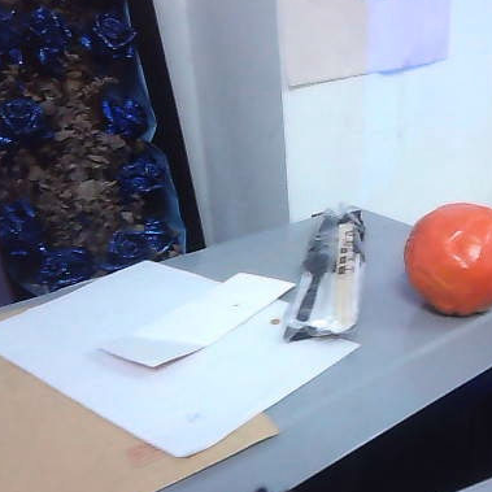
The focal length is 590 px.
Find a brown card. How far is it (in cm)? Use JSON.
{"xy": [22, 471], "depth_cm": 27.4}
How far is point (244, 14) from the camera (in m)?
0.667
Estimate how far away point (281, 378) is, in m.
0.337
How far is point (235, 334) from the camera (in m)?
0.381
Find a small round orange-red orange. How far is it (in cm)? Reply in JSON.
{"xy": [462, 257], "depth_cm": 36.7}
